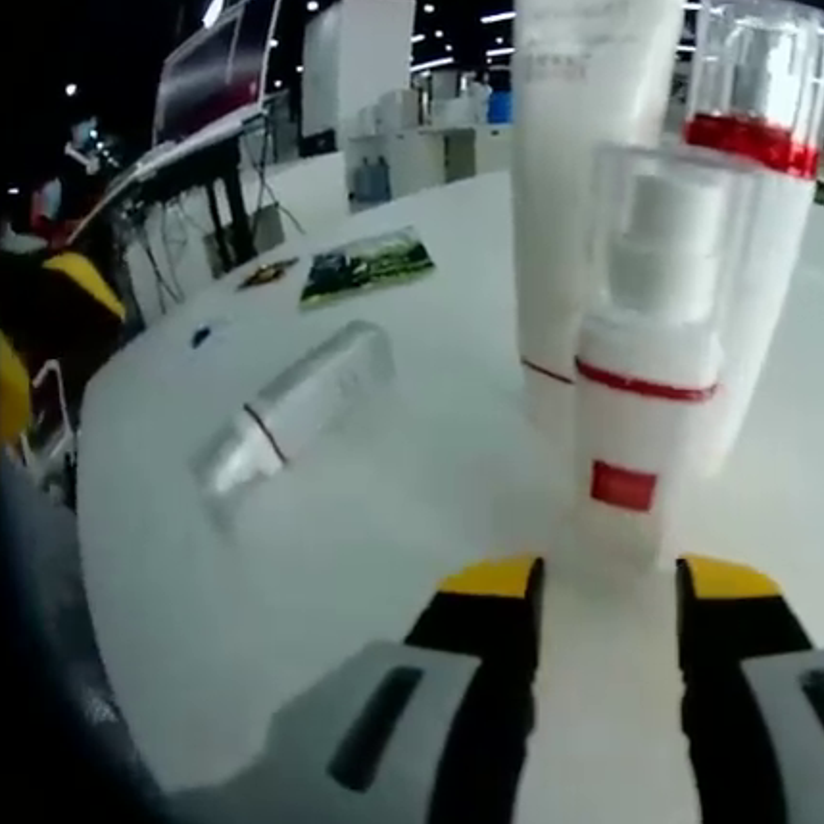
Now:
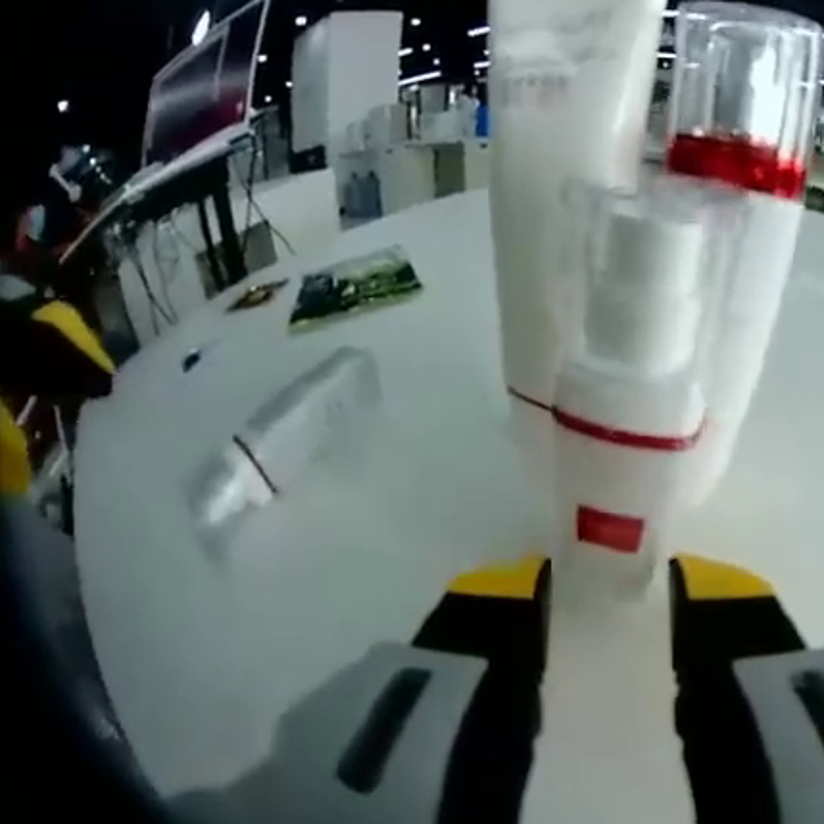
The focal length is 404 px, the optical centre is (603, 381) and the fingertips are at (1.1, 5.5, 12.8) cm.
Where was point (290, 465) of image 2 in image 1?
[301, 436]
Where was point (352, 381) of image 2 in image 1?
[366, 354]
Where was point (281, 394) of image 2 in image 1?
[292, 367]
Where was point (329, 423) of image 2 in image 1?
[343, 394]
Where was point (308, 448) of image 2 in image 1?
[320, 419]
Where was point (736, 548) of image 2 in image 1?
[743, 544]
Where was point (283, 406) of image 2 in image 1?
[295, 377]
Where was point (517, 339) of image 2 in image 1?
[533, 310]
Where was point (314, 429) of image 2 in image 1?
[327, 400]
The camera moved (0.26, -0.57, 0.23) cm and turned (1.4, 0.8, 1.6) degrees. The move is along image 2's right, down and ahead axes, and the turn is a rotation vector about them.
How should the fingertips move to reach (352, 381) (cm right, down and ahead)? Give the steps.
In image 1: (366, 354)
Lens distortion: too large to triangulate
Depth ≈ 17.1 cm
Right of the camera ≈ -12.3 cm
Down from the camera ≈ 0.0 cm
Offset = (right, down, depth) - fingertips = (-12.3, 0.0, 17.1) - (1.1, 5.5, 12.8) = (-13.4, -5.5, 4.3) cm
Would the fingertips close on that exact spot? no
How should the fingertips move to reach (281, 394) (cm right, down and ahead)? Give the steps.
In image 1: (292, 367)
Lens distortion: too large to triangulate
Depth ≈ 14.7 cm
Right of the camera ≈ -15.3 cm
Down from the camera ≈ 0.6 cm
Offset = (right, down, depth) - fingertips = (-15.3, 0.6, 14.7) - (1.1, 5.5, 12.8) = (-16.4, -4.9, 1.9) cm
Would the fingertips close on that exact spot? no
